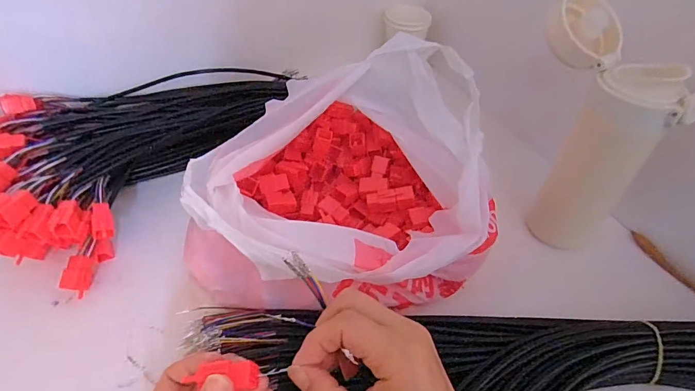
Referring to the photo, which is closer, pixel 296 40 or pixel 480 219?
pixel 480 219

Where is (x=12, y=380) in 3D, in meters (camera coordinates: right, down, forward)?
(-0.274, 0.151, 0.322)

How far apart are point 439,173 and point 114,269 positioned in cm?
33.8

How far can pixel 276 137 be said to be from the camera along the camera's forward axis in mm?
379

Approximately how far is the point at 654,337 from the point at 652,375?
2.9 cm

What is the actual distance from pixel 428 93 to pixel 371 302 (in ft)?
0.887

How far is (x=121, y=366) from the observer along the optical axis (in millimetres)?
321

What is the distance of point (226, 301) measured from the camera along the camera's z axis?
32.2cm

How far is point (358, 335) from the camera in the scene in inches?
8.47

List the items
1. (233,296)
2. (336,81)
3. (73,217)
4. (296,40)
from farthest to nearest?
(296,40) > (336,81) > (73,217) > (233,296)

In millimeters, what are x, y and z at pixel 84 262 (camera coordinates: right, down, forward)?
(-244, 62, 365)

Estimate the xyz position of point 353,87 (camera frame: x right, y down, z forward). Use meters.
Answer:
(0.008, -0.127, 0.463)

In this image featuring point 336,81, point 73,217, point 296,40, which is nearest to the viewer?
point 73,217

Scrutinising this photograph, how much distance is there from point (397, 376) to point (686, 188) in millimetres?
537

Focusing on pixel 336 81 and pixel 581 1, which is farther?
pixel 336 81

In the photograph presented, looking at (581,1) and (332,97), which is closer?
(581,1)

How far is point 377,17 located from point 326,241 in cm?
46.3

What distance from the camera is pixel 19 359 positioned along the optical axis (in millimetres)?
334

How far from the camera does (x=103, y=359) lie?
1.072 feet

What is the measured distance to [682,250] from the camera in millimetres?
545

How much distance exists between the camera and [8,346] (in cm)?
34.1

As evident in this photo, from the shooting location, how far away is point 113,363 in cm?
32.4

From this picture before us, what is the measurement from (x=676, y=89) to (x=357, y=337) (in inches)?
11.46
